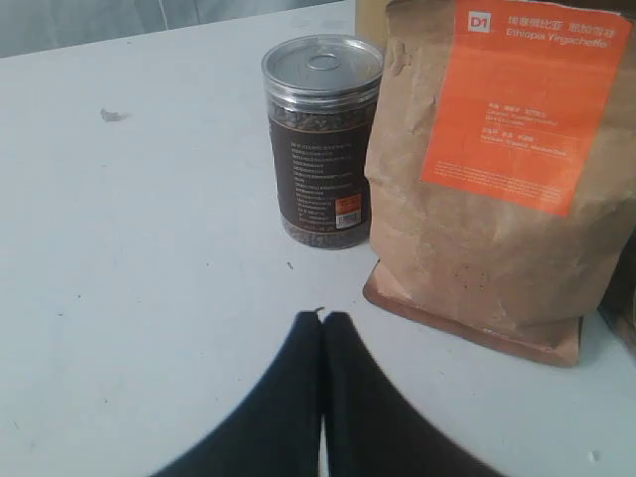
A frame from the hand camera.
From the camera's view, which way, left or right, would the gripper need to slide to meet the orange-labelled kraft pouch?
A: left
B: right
B
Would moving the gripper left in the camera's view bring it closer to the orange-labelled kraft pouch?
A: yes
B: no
B
